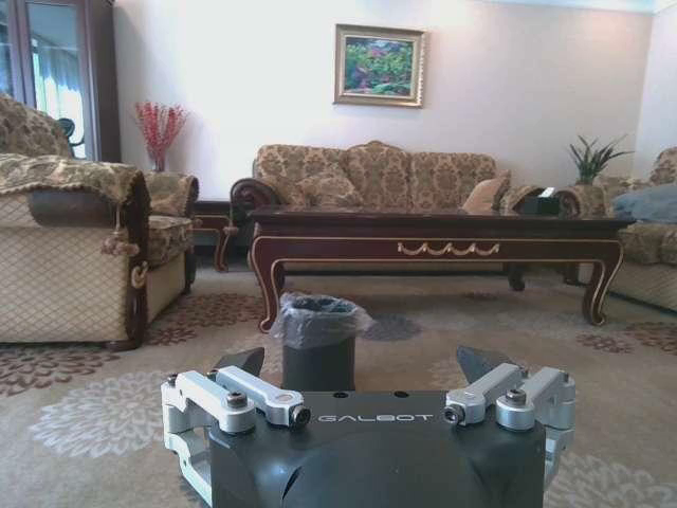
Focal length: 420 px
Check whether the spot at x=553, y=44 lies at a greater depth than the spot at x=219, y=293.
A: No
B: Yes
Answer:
B
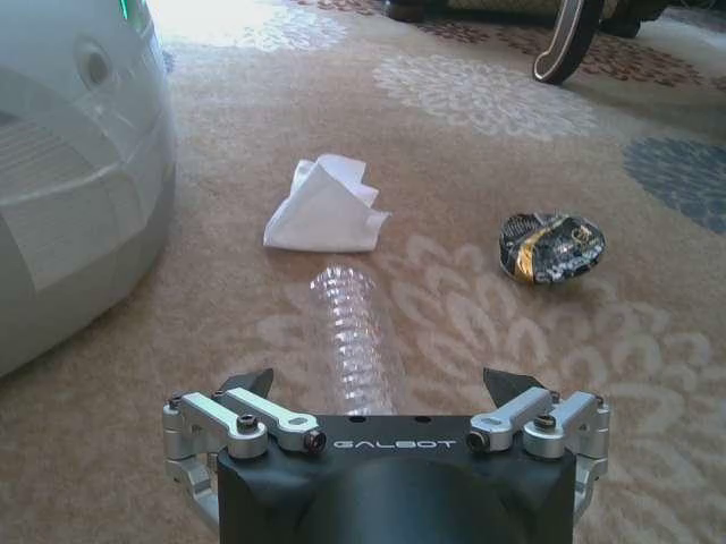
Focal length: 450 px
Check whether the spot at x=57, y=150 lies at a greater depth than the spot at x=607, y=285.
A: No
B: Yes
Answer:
A
